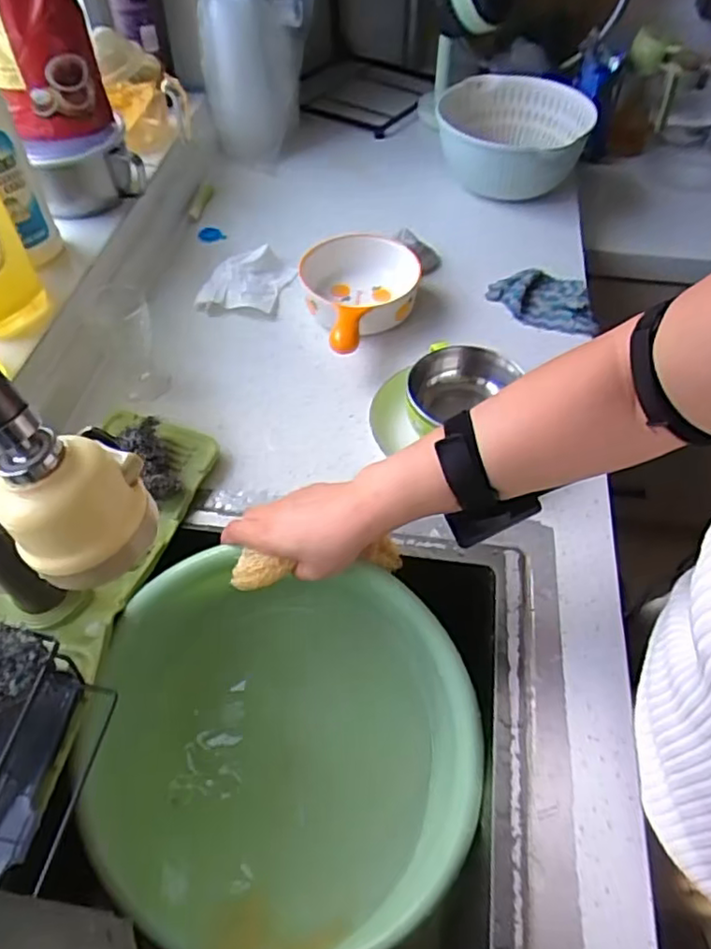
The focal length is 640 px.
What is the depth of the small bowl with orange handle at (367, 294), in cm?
77.4
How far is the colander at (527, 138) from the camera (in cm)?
98.3
